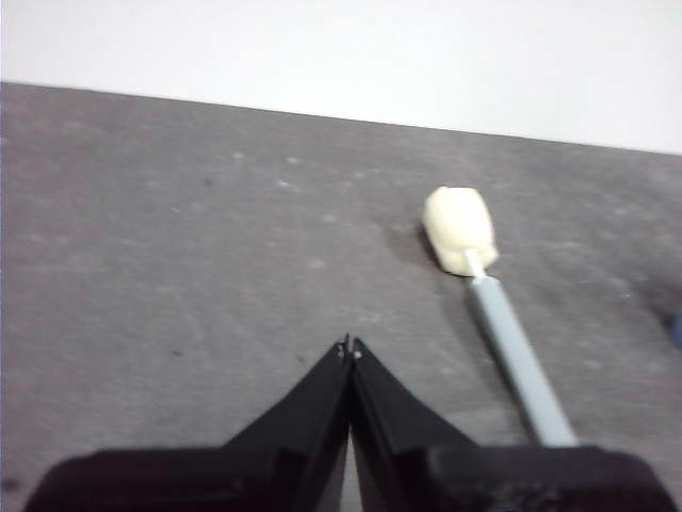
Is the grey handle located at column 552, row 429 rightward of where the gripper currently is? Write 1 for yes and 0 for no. 1
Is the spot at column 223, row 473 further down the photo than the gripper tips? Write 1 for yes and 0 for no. 1.
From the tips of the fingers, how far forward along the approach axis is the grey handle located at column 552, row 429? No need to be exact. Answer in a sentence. The gripper's remaining advance to be level with the grey handle located at column 552, row 429 is 10 cm.
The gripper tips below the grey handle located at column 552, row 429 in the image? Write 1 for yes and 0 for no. 0.
